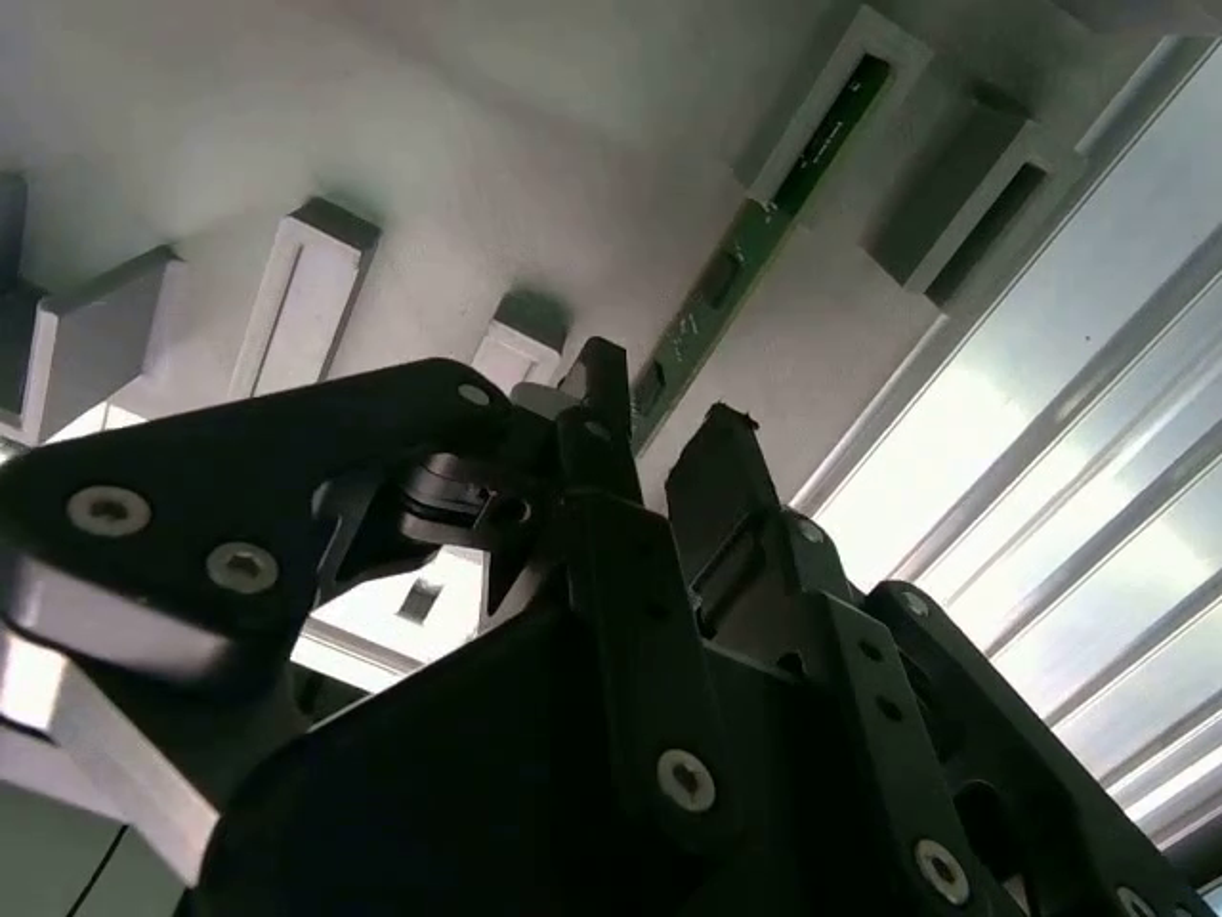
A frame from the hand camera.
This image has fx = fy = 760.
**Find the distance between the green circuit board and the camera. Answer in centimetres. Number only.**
15.2

